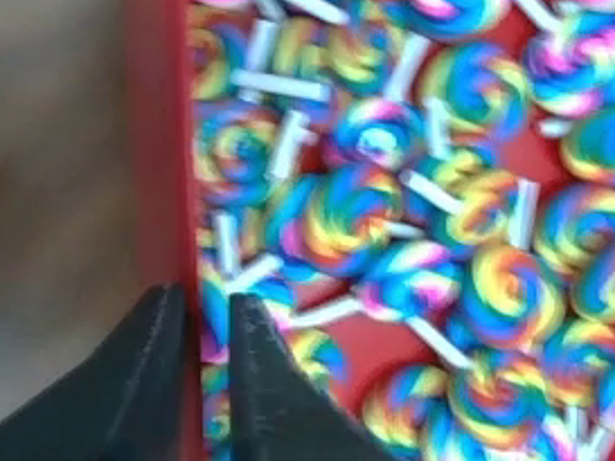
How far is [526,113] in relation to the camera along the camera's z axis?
21.3 cm

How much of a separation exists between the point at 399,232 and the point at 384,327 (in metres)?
0.025

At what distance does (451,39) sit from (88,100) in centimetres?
8.3

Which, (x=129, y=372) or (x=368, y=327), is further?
(x=368, y=327)

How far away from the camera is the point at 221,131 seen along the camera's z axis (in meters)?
0.188

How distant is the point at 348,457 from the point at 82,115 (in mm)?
129

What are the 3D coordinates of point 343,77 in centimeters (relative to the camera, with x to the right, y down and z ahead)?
(0.8, -3.4, 19.3)

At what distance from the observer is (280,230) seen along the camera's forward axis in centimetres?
19.7

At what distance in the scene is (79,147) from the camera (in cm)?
19.1

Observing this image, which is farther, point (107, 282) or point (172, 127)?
point (107, 282)

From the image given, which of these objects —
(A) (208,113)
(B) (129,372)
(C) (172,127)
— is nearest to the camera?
(B) (129,372)

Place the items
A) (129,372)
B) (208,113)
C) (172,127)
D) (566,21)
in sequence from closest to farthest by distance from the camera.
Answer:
(129,372) < (172,127) < (208,113) < (566,21)

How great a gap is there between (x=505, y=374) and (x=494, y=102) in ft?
0.221

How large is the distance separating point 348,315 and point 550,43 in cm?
8.0

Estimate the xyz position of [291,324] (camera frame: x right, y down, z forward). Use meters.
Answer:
(-0.004, 0.021, 0.205)

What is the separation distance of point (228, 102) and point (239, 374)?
0.095 metres

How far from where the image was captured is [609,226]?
8.88 inches

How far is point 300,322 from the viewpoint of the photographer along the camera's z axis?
8.10 inches

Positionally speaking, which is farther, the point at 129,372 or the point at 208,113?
the point at 208,113

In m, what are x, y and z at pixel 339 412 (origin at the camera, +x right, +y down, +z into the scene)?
(0.003, 0.019, 0.094)

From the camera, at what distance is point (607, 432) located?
24.2 centimetres

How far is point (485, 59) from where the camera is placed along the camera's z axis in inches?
8.00

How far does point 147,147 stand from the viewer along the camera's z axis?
0.169 metres
